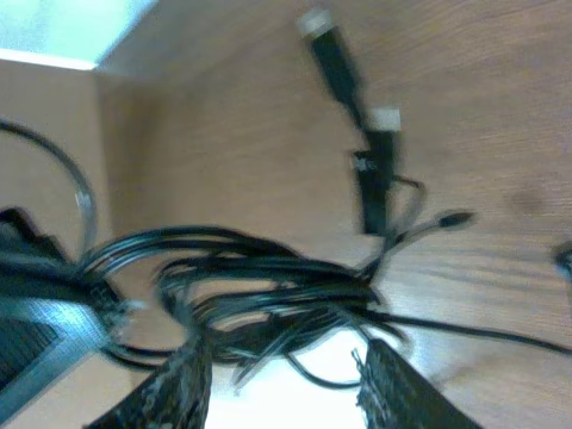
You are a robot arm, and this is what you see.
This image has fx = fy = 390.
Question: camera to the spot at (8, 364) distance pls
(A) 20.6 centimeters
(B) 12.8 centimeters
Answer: B

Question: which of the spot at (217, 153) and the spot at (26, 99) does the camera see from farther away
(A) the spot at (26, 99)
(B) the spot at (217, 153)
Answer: A

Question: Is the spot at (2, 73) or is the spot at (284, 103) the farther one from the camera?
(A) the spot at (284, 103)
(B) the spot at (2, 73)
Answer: B

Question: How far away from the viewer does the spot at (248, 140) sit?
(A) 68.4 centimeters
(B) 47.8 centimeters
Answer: B

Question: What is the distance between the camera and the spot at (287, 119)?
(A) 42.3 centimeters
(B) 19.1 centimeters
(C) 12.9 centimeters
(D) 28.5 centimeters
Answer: A

